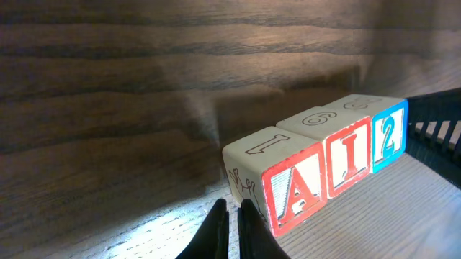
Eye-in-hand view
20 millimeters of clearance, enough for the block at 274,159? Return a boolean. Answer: False
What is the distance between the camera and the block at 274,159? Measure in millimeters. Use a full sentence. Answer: The block at 274,159 is at a depth of 83 millimeters.
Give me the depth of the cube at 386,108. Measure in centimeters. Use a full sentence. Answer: In camera coordinates, the cube at 386,108 has a depth of 10.7 centimeters.
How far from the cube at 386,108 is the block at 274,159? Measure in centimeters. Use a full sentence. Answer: As the crow flies, the block at 274,159 to the cube at 386,108 is 6.4 centimeters.
